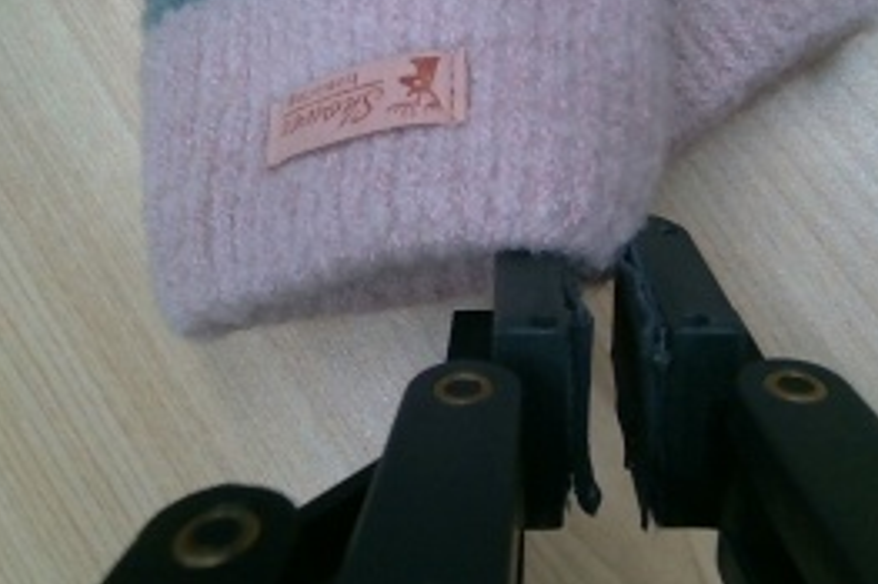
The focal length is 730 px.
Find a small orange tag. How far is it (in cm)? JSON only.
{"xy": [372, 111], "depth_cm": 10.5}
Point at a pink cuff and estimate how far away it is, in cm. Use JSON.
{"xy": [425, 138], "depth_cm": 10.3}
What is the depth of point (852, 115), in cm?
12.7
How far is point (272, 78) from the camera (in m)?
0.11
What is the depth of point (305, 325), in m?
0.13
